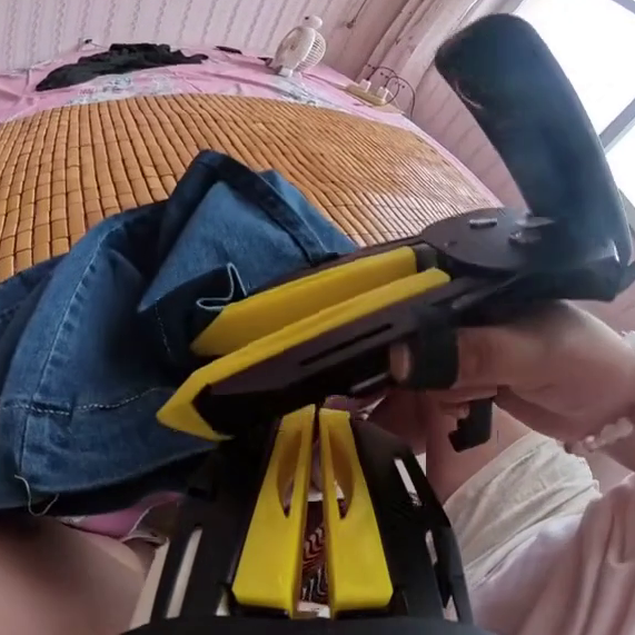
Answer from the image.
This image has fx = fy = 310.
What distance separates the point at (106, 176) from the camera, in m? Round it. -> About 0.42 m.
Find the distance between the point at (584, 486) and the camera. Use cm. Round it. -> Estimated at 21 cm.
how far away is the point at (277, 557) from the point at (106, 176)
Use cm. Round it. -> Around 57 cm, point to point.
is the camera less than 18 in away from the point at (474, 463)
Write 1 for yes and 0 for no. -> 1
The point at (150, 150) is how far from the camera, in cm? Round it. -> Looks like 51 cm.
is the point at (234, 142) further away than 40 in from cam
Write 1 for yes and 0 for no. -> 0
